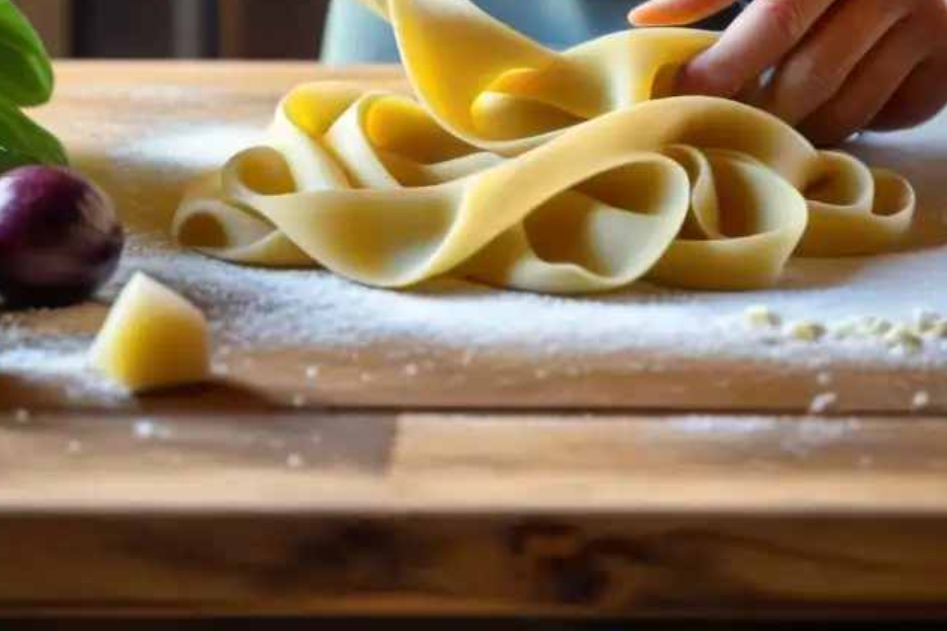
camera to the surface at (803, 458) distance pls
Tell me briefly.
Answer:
Its depth is about 4.0 ft.
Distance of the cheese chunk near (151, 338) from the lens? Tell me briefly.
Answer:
Estimated at 4.2 ft.
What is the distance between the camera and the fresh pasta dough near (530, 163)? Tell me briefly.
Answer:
4.7 ft, roughly.
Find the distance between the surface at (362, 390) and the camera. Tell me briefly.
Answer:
Close to 4.2 ft.
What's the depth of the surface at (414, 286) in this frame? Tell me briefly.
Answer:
The surface at (414, 286) sits about 4.6 ft away.
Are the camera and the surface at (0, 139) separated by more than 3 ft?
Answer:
Yep
